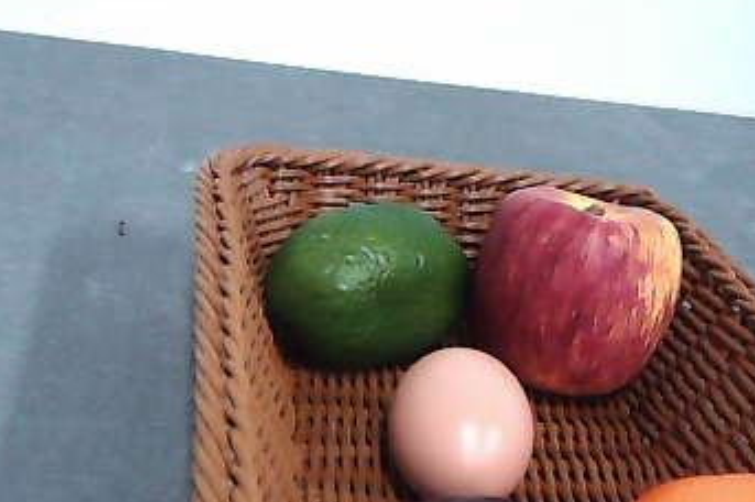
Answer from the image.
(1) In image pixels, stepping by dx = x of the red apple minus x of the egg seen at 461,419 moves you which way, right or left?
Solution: right
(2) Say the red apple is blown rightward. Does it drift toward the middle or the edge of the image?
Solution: the edge
